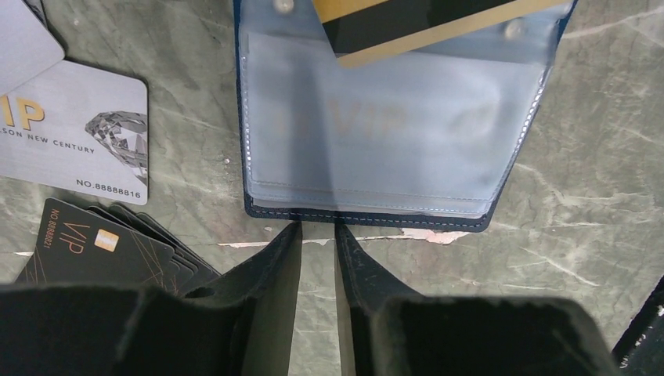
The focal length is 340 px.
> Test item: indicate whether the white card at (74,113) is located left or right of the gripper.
Left
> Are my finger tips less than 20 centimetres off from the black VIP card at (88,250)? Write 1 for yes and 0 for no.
1
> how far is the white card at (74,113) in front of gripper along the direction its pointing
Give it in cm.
Roughly 1.6 centimetres
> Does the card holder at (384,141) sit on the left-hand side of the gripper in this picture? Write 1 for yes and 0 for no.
0
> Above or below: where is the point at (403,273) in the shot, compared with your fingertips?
Below
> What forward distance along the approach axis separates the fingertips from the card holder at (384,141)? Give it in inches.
Roughly 0.3 inches
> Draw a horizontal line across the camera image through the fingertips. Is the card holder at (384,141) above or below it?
Above
